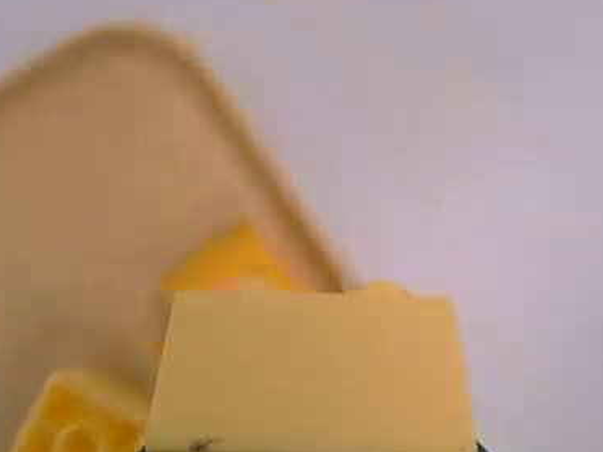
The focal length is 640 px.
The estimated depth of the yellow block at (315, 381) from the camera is 6.7 cm.
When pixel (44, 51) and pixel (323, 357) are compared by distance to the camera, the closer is pixel (323, 357).
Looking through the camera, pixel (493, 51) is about 20.8 cm away.
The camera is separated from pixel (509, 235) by 20.3 cm.
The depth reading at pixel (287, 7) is 21.0 cm.
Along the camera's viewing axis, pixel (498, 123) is 20.6 cm out.
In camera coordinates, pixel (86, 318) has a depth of 20.0 cm.
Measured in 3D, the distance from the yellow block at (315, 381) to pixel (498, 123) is 16.1 cm.
